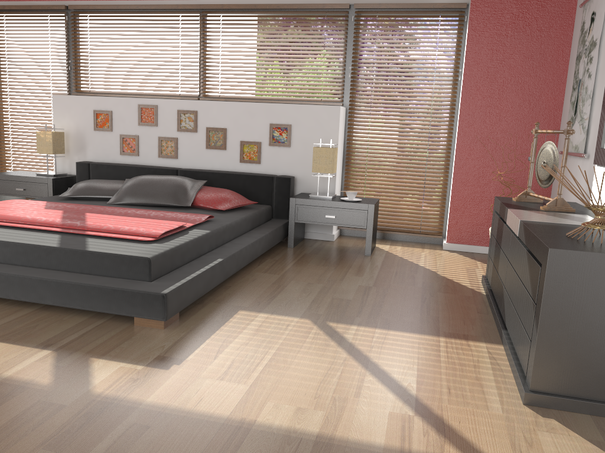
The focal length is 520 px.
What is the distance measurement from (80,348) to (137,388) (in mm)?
477

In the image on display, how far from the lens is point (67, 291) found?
2.59 m

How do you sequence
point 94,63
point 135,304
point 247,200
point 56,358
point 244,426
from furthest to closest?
point 94,63 → point 247,200 → point 135,304 → point 56,358 → point 244,426

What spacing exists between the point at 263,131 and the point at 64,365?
3061 mm

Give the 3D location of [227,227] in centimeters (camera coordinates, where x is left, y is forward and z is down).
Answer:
(52, 362, 1)

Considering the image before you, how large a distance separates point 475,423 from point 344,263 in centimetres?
220

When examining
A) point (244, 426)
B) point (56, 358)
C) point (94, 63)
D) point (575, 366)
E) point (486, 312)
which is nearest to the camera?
point (244, 426)

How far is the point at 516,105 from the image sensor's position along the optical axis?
4308 millimetres

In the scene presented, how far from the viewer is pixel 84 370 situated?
2.08 meters

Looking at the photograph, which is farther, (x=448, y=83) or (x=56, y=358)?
(x=448, y=83)

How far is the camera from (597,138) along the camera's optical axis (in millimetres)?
3215

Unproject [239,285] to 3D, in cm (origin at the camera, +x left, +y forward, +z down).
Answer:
(39, 328, 37)

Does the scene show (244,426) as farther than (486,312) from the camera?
No

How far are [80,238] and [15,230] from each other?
0.45 m

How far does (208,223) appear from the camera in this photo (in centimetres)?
364

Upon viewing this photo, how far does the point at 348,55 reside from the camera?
4758mm

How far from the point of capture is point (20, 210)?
349 cm

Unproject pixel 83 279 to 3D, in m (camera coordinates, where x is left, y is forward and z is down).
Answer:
(1.10, 2.62, 0.27)

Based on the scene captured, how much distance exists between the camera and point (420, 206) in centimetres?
480

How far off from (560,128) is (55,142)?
14.8 ft

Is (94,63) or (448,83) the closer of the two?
(448,83)

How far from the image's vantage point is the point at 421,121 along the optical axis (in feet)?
15.3

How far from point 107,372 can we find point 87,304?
0.61 metres
